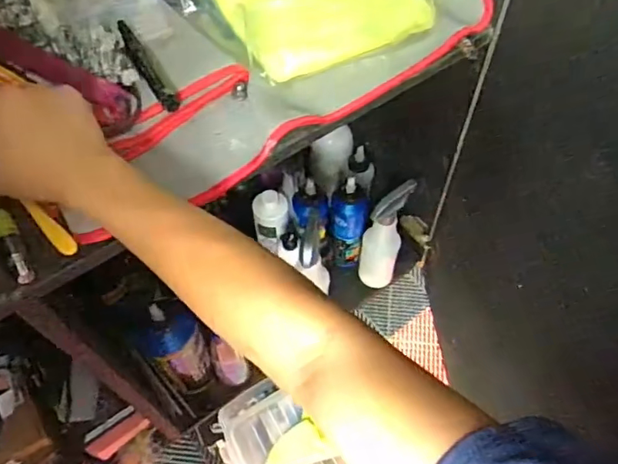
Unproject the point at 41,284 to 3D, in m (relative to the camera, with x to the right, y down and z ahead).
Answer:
(-0.217, 0.043, 0.431)

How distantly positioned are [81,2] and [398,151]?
52.8 centimetres

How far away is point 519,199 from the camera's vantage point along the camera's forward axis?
2.206 feet

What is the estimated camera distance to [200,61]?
1.843 feet

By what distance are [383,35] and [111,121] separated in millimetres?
290

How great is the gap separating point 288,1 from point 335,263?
56.2 centimetres

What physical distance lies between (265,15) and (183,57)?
107mm

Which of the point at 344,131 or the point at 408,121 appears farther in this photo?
the point at 344,131

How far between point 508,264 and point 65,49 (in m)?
0.64

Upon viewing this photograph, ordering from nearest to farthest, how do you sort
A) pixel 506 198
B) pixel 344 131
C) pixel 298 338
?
pixel 298 338 → pixel 506 198 → pixel 344 131

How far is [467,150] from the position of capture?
29.68 inches

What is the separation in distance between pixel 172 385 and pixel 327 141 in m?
0.52

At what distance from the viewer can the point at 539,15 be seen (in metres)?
0.54

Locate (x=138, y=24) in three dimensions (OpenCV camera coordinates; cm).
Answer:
(-18.4, -22.6, 58.0)

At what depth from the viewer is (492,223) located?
76.8cm

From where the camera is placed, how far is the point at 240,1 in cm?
53.0

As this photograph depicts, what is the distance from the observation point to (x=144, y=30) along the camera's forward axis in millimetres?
577

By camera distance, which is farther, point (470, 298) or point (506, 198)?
point (470, 298)

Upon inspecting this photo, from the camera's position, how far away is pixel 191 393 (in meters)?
0.91

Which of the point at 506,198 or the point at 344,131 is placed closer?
the point at 506,198

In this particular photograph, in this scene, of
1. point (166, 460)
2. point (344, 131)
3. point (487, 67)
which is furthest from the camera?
point (166, 460)

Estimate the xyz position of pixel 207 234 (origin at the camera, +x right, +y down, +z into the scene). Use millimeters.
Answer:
(-71, 2, 369)

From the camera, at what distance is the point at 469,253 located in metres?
0.86
